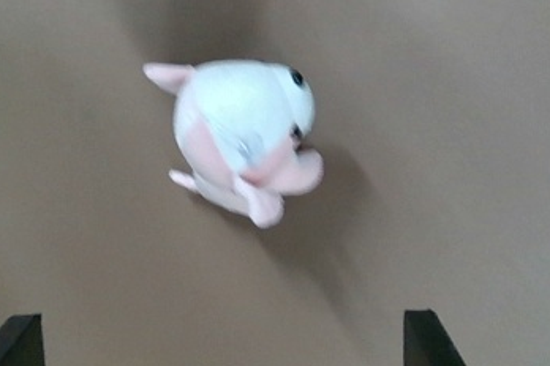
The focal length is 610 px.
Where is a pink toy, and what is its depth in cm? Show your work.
Location: (245, 112)
Opposite edges: (180, 149), (309, 131)
Size in pixels = sqrt((309 - 180)**2 + (149 - 131)**2) = 130 px
True size ~ 10.2 cm
Distance = focal length * true size / size in pixels = 610 * 10.2 / 130 = 47.9 cm
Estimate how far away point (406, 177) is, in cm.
56.1
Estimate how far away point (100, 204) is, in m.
0.67
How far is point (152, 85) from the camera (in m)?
0.67
